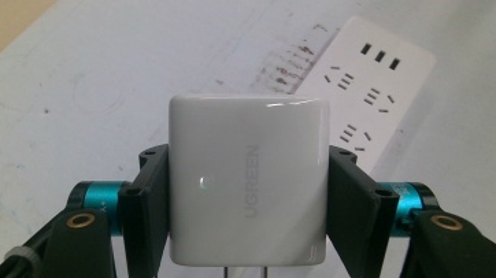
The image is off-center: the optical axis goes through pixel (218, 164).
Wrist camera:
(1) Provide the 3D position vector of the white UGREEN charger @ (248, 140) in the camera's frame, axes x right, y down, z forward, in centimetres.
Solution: (0.9, -0.7, 9.1)
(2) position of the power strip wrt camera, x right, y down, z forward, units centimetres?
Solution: (13.6, -8.4, 26.1)
